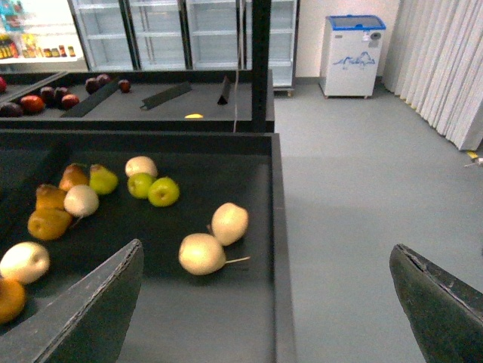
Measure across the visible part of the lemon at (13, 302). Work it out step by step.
True span: about 7.2 cm
Edge pixels: (13, 278), (13, 319)
Apparent span = 319 - 278 = 41 px
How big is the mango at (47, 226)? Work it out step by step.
True span: about 7.8 cm
Edge pixels: (45, 240), (52, 207)
Apparent span = sqrt((52 - 45)^2 + (240 - 207)^2) = 34 px
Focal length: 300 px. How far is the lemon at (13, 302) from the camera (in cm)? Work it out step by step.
Depth = focal length * true span / apparent span = 300 * 7.2 / 41 = 52.7 cm
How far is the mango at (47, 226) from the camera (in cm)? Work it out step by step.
Depth = focal length * true span / apparent span = 300 * 7.8 / 34 = 68.8 cm
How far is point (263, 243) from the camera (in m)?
0.674
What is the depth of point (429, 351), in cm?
8.2
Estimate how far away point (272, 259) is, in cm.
62.9
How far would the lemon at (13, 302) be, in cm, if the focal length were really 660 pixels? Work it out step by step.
Depth = focal length * true span / apparent span = 660 * 7.2 / 41 = 115.9 cm
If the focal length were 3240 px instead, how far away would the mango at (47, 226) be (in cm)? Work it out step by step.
Depth = focal length * true span / apparent span = 3240 * 7.8 / 34 = 743.3 cm
